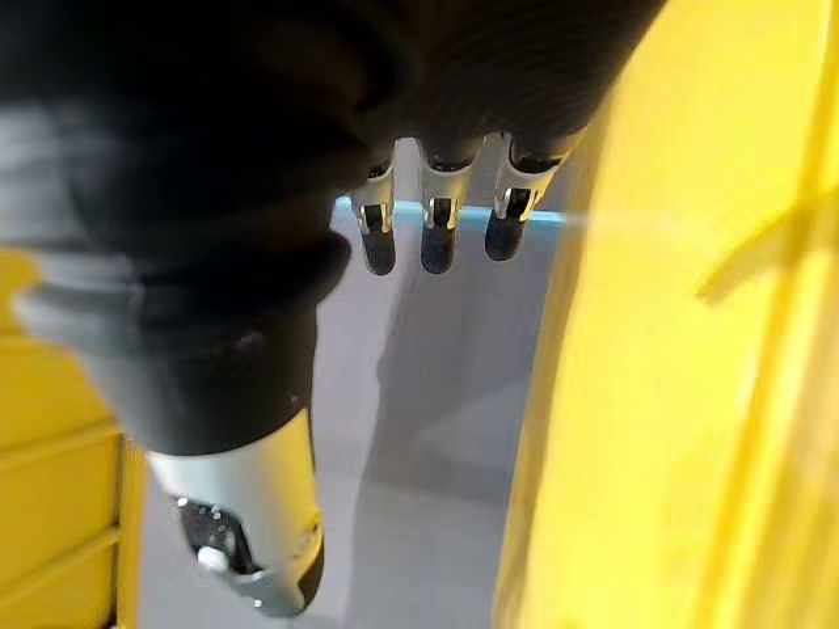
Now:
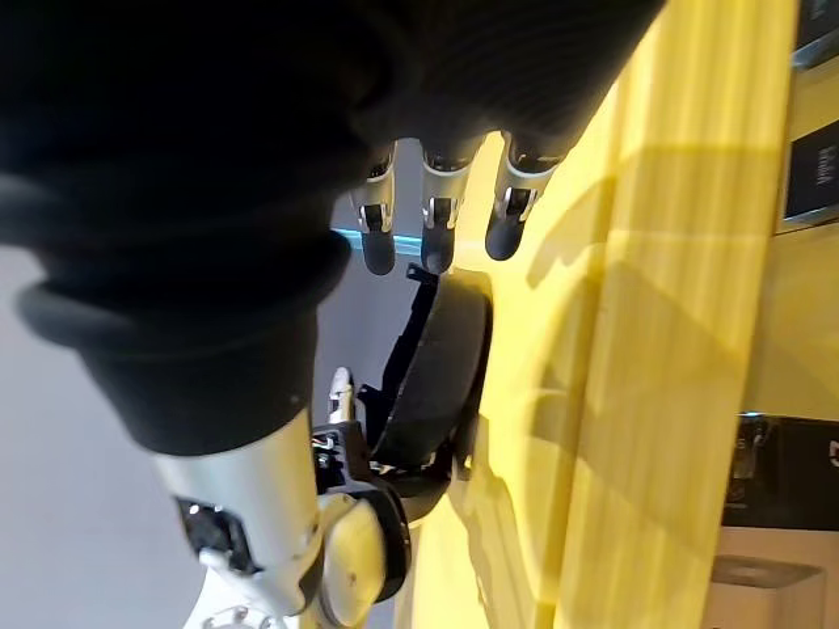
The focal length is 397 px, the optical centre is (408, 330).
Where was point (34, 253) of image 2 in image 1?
on the gripper
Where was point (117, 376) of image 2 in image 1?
on the gripper
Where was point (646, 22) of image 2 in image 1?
on the gripper
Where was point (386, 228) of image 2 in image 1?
on the gripper
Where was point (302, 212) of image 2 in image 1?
on the gripper
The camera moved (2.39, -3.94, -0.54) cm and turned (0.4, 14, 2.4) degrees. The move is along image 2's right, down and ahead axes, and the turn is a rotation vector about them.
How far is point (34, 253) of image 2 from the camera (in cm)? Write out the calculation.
Match in image 1: it moves with the camera, so can't triangulate
Depth ≈ 5.7 cm
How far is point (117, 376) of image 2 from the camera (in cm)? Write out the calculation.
Match in image 1: it moves with the camera, so can't triangulate
Depth ≈ 7.2 cm
